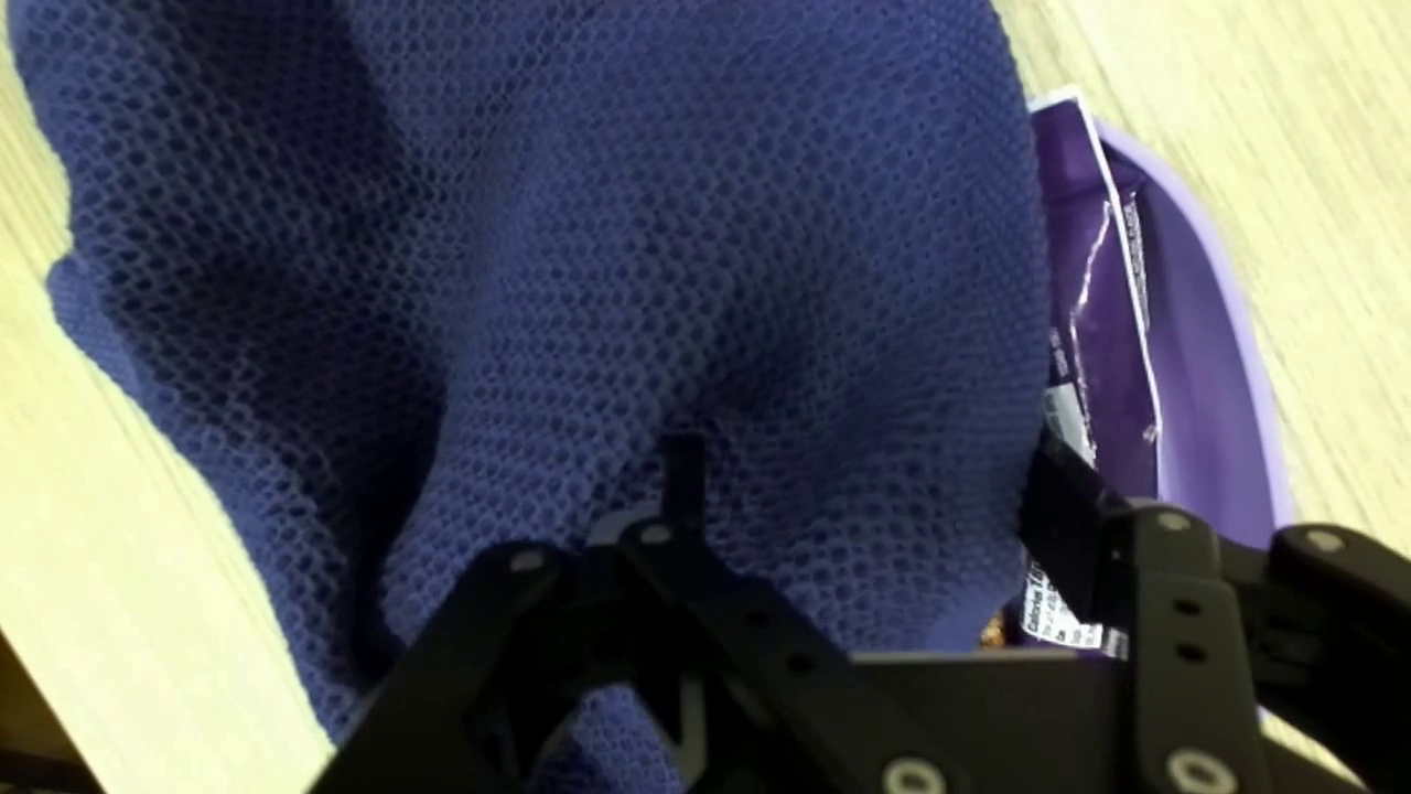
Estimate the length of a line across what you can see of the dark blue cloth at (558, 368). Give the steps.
True size ≈ 21.5 cm
Edge pixels: (103, 368), (1045, 368)
Apparent size = 1045 - 103 = 942 px
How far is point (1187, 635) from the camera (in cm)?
8.7
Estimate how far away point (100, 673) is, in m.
0.289
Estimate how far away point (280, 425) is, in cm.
19.1
